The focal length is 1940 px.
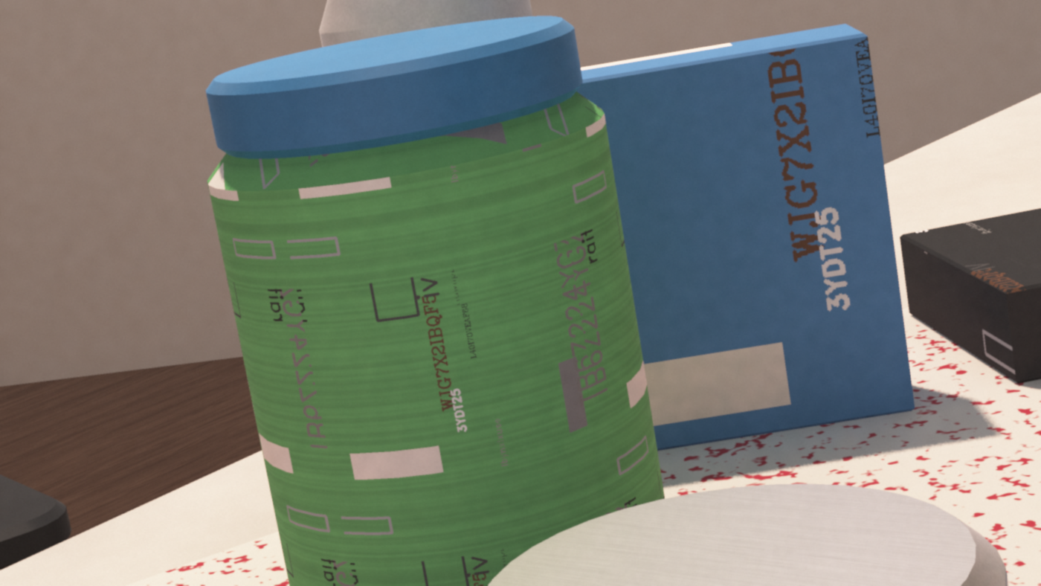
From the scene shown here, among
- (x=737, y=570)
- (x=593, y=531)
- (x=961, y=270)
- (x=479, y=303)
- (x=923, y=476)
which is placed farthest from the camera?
(x=961, y=270)

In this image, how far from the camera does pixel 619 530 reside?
0.327 metres

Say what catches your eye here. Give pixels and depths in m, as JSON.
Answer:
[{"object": "box", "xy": [757, 234], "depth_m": 0.469}]

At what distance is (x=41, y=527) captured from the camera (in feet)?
4.521

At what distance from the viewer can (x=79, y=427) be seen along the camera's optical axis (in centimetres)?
350.4

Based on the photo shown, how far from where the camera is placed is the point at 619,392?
38.7cm

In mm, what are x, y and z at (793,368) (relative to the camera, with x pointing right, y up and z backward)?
(67, -19, -476)

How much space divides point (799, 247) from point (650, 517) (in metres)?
0.154

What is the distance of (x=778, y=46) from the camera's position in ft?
1.513

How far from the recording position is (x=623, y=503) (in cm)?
38.8

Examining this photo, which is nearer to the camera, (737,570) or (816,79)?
(737,570)

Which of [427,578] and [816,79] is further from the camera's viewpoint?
[816,79]

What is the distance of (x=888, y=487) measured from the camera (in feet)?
1.407

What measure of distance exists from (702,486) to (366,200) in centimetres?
13.1

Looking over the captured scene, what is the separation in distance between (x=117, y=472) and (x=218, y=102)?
2.878 m

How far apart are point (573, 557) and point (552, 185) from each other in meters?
0.082

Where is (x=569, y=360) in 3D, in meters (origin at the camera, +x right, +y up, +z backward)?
(0.010, -0.013, -0.375)

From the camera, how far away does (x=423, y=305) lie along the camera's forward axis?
1.190ft
